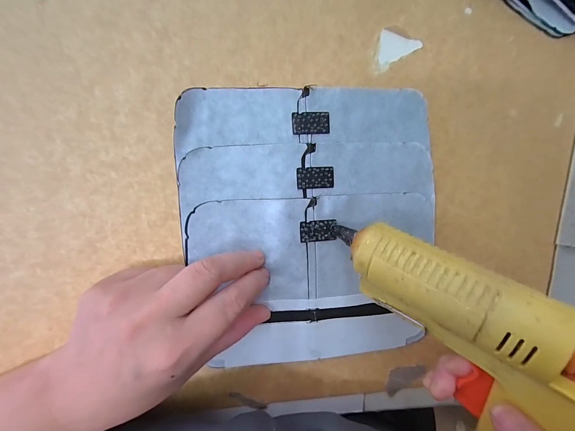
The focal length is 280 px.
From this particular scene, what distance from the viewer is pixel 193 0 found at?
7.42 inches

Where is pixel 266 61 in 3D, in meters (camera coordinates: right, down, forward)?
(-0.015, -0.112, 0.202)

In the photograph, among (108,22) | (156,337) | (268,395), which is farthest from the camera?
(268,395)

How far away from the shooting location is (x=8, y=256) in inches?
7.41

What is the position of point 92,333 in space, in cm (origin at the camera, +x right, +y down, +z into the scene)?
(-10.9, 6.6, 15.6)

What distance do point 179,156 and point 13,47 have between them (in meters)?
0.119

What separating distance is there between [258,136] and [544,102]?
9.73 inches

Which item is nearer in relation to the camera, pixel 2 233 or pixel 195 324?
pixel 195 324

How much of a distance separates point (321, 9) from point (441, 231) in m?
0.198

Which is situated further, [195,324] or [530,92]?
[530,92]

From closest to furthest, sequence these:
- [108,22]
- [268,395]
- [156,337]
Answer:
[156,337] < [108,22] < [268,395]

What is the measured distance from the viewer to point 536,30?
231mm

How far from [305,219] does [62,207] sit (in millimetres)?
168

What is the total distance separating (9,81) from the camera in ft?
0.585

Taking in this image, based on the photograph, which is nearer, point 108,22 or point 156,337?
point 156,337

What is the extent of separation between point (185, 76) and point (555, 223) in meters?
0.331

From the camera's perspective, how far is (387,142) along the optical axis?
0.729 feet

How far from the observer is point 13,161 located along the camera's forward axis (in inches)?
7.26

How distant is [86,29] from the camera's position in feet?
0.600

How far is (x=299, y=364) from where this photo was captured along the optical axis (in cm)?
22.9

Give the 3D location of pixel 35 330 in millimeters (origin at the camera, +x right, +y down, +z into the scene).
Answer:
(-173, 79, 192)

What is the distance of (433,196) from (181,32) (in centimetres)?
22.4

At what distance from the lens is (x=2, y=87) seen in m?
0.178
